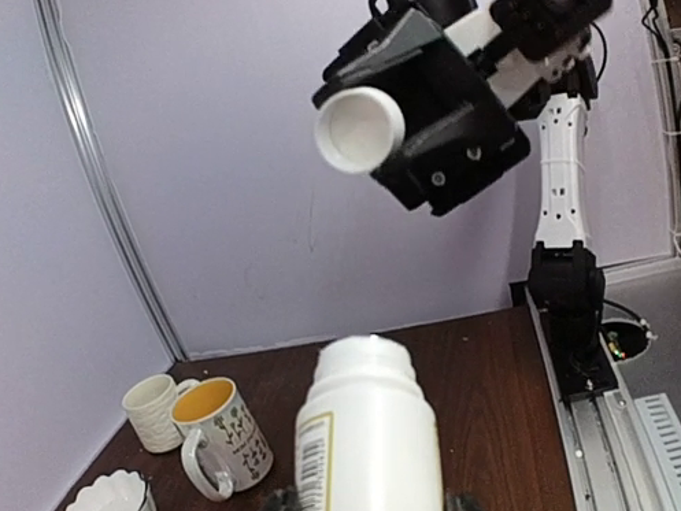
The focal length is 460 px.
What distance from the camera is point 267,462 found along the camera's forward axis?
516 mm

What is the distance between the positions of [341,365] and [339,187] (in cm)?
67.3

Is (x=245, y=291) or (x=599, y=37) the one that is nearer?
(x=599, y=37)

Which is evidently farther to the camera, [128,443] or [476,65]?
[128,443]

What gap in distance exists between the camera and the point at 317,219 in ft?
2.601

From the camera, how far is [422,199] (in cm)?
20.9

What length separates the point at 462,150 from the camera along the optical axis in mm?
172

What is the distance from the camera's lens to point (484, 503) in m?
0.380

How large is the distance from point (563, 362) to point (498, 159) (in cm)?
39.5

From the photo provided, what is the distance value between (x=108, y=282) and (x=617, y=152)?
37.27 inches

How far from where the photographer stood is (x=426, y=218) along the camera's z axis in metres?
0.741

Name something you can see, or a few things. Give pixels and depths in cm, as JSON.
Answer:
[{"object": "bottle", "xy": [370, 469], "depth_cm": 8.1}]

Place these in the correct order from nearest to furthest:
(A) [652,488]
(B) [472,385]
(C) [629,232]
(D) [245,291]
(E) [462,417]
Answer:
(A) [652,488] → (E) [462,417] → (B) [472,385] → (C) [629,232] → (D) [245,291]

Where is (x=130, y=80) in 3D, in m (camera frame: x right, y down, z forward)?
(-0.401, -0.335, 0.779)

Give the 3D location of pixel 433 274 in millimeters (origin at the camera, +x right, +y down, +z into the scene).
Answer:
(159, 32, 776)

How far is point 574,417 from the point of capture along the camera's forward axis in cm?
43.6

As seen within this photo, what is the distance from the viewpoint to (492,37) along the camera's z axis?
18.7 centimetres

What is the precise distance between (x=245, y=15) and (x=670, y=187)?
751mm
